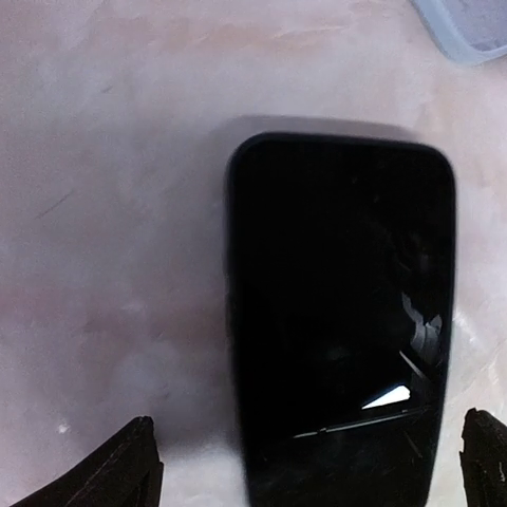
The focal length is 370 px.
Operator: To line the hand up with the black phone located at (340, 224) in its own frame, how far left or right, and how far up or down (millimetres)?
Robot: Go 9 mm to the right and 49 mm up.
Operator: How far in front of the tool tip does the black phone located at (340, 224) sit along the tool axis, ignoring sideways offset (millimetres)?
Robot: Estimated 35 mm.
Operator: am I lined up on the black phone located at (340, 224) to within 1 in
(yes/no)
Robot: no
